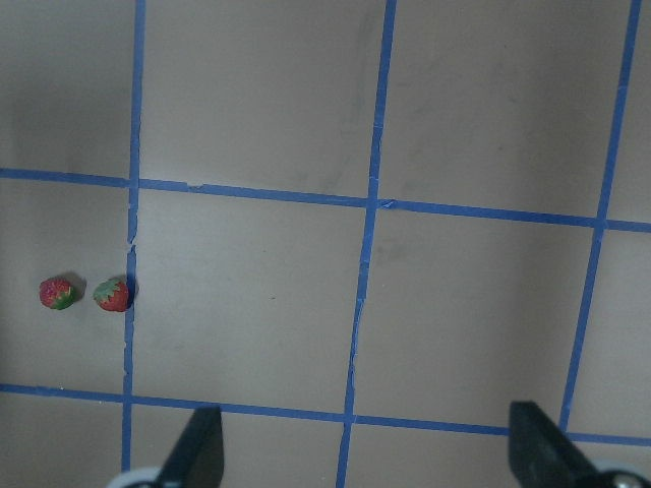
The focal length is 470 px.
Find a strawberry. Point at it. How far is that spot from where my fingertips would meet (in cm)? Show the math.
Where the fingertips would meet: at (362, 415), depth: about 16.0 cm
Strawberry: at (112, 294), depth: about 47.3 cm
Forward = object depth - fingertip depth = 47.3 - 16.0 = 31.3 cm
Right of the fingertips: about -22.7 cm
Down from the fingertips: about -0.9 cm
Straight-line distance = sqrt(forward^2 + right^2 + down^2) = sqrt(31.3^2 + (-22.7)^2 + (-0.9)^2) = 38.7 cm
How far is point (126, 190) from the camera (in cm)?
48.3
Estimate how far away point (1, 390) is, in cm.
51.9
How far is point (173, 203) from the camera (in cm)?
48.5
